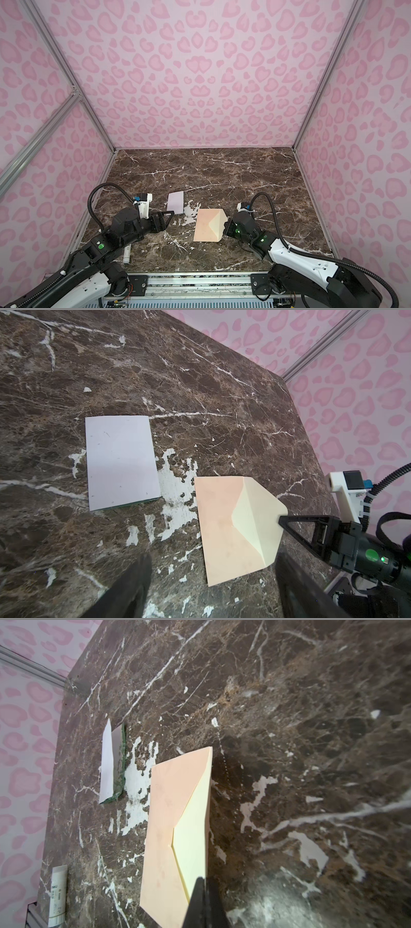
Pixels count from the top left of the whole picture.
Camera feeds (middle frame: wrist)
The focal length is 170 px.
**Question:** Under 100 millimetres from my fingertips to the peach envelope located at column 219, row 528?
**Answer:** Nope.

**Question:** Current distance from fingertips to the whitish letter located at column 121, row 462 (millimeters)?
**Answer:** 202 millimetres.

